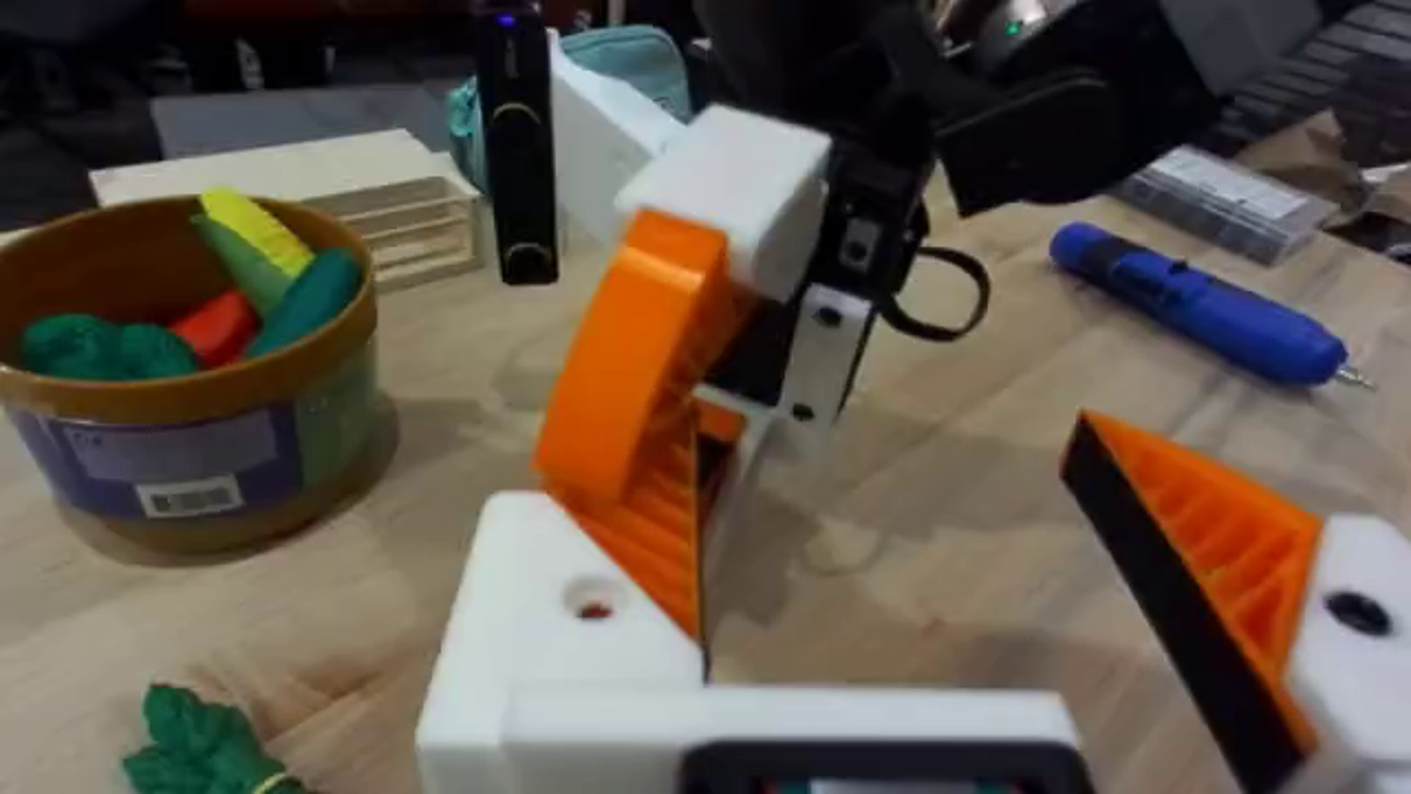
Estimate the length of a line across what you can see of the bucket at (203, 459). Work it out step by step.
True size ≈ 15.5 cm
Opposite edges: (188, 197), (188, 552)
Size in pixels = 552 - 197 = 355 px
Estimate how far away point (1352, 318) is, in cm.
64.7
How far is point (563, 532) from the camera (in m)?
0.119
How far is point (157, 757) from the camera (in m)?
0.250
